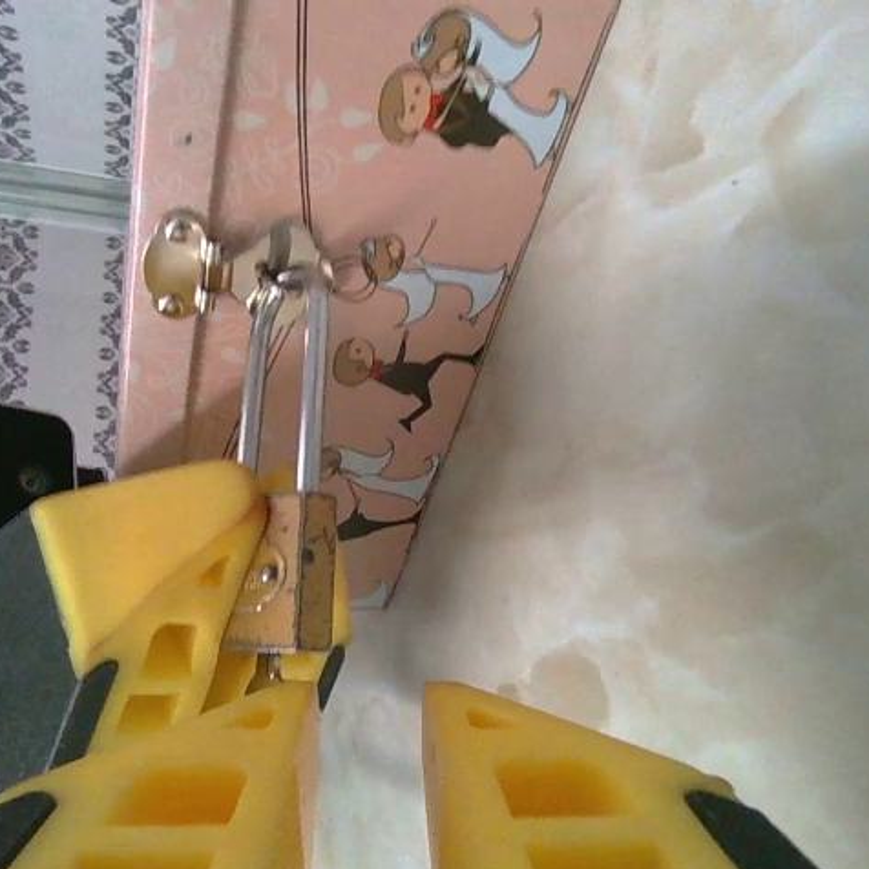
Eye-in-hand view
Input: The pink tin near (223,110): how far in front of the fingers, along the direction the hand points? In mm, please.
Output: approx. 75 millimetres
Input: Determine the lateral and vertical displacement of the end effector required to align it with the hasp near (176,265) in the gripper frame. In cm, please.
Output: 3.8 centimetres to the left / 4.3 centimetres up
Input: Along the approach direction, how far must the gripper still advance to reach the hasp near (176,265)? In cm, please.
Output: approx. 7.4 centimetres
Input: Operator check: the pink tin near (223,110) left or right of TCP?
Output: left
